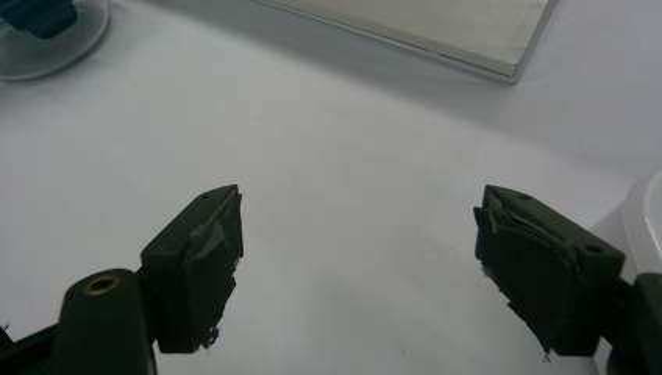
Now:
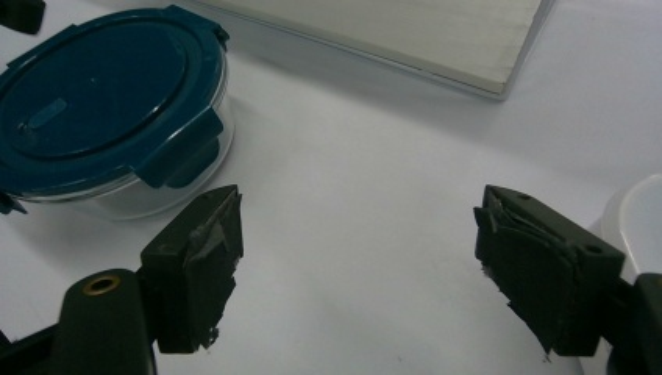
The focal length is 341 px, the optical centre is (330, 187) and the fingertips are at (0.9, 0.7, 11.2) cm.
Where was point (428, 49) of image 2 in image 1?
[437, 29]
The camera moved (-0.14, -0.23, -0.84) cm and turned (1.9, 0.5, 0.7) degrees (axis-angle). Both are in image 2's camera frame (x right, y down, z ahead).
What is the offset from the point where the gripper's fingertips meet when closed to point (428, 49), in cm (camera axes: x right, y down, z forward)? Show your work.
In image 1: (437, 29)
Lens distortion: small
With the camera's turn undone = (437, 29) rotated by (-1.9, -0.5, -0.7) degrees = (430, 42)
Disparity in y = 42 - 49 = -7 px, too small to triangulate
Depth ≈ 25.7 cm
Right of the camera ≈ 7.5 cm
Down from the camera ≈ -10.5 cm
From the fingertips = (right, down, depth) - fingertips = (7.5, -10.5, 25.7) - (0.9, 0.7, 11.2) = (6.6, -11.2, 14.5) cm
Would closing now pinch that exact spot? no
